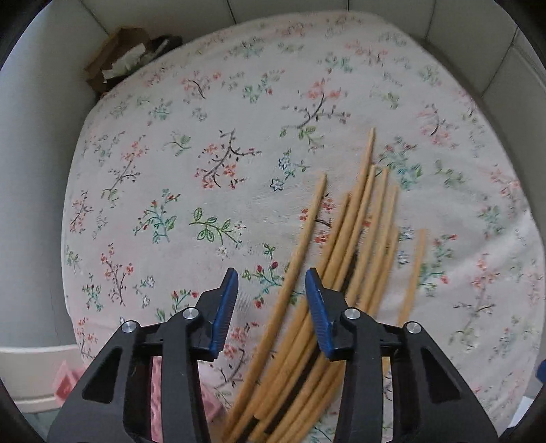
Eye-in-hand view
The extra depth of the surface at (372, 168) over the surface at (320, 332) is 0.03 m.
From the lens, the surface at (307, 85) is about 0.11 m away.
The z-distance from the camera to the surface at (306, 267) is 0.09 m.
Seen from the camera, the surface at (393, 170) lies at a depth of 0.09 m.
